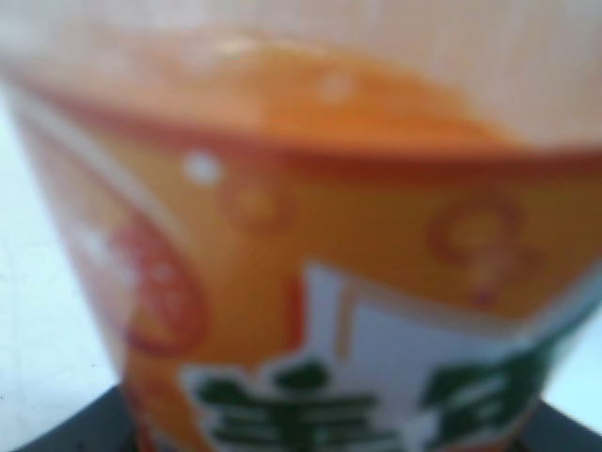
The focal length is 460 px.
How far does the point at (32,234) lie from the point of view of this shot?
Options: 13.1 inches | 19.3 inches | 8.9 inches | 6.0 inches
8.9 inches
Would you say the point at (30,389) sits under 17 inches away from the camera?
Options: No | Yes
Yes
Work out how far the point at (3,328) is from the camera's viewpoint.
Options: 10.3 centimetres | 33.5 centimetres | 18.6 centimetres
18.6 centimetres
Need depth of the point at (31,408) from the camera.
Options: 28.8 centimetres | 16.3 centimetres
16.3 centimetres
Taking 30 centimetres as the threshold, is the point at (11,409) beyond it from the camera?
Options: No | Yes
No
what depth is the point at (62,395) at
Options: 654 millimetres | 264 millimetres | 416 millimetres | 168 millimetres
168 millimetres
